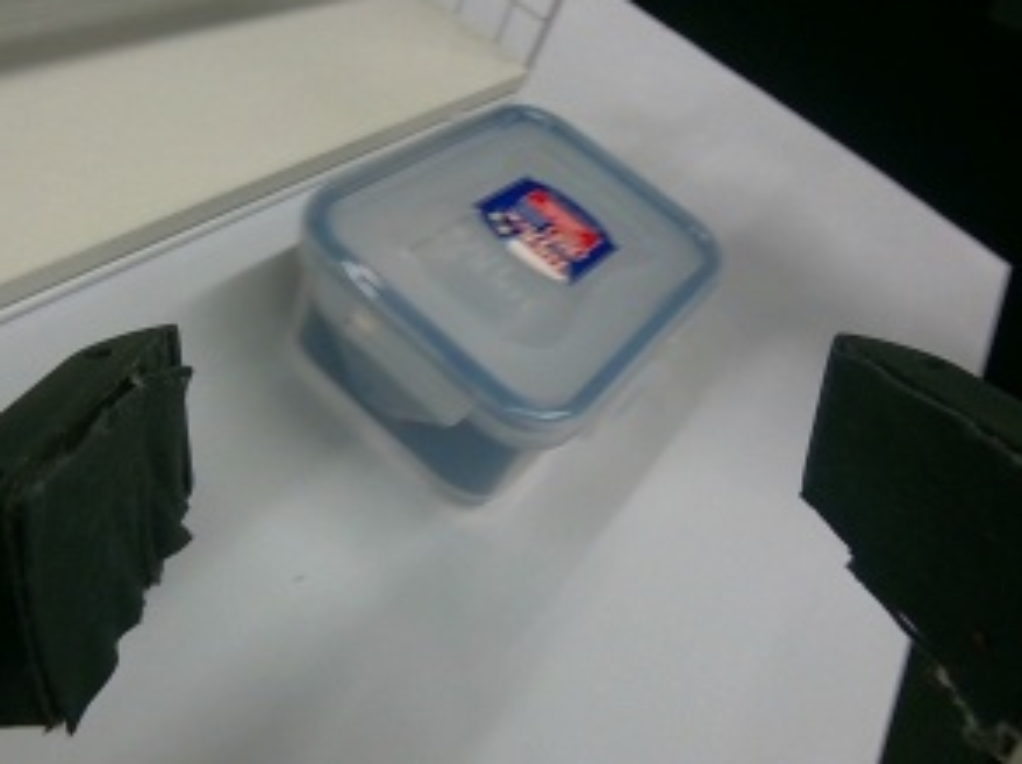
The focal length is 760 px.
Q1. need width of the container at <507, 266>
Measure in cm. Tell me briefly.
A1. Just about 9.3 cm.

Q2. What's the depth to the sticker at <549, 231>? Measure in cm. Tell me briefly.
A2. Looks like 22.2 cm.

Q3. I'd like the distance from the camera to the container at <507, 266>. Measure in cm. Tell me briefly.
A3. Maybe 20.7 cm.

